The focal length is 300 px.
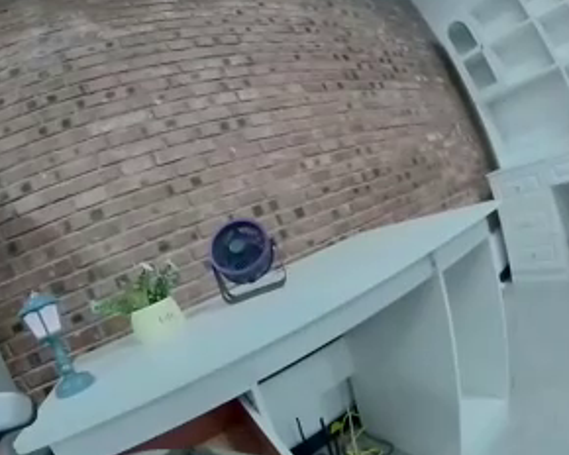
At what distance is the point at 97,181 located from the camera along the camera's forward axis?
84.3 centimetres

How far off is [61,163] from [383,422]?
55.91 inches

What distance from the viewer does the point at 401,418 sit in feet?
2.847

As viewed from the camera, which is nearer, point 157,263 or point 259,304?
point 259,304

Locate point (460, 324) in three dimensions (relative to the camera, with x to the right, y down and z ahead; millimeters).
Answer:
(626, 300, 993)

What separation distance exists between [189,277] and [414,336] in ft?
2.286

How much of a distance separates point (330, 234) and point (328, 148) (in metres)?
0.392

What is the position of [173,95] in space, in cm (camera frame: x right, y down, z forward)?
(-38.2, -51.3, 106.1)

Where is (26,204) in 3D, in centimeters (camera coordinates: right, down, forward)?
(-77.0, -11.7, 70.6)

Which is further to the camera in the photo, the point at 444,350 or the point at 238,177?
the point at 238,177

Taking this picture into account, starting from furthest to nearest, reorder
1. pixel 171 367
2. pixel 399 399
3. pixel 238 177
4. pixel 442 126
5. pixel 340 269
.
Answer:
pixel 442 126
pixel 238 177
pixel 399 399
pixel 340 269
pixel 171 367

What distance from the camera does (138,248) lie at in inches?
34.02

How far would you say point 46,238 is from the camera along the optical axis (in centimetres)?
71.6

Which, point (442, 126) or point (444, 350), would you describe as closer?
point (444, 350)

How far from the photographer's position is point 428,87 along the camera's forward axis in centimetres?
208.1

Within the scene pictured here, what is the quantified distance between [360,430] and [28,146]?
159.8 centimetres

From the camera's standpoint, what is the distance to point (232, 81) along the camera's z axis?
3.983 ft

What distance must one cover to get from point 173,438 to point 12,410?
398 millimetres

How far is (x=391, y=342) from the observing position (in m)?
0.852

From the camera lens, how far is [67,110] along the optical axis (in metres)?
0.843

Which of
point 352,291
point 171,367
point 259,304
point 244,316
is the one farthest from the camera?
point 259,304

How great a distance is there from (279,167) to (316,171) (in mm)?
182

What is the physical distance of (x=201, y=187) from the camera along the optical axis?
1028mm
